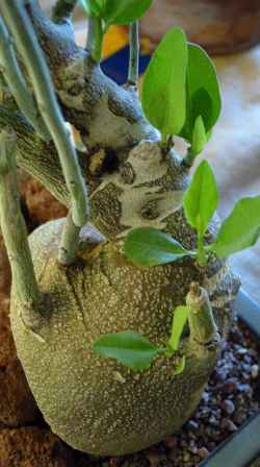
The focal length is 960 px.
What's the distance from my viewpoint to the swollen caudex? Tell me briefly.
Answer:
Looks like 40.2 cm.
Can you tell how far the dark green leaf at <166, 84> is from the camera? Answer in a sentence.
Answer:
It's 34.0 cm away.
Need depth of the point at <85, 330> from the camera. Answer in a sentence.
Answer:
It's 40.5 cm away.
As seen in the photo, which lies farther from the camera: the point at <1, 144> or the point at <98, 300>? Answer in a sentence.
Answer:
The point at <98, 300>, it's more distant.
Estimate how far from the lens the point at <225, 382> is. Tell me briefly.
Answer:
48.3 cm or so.
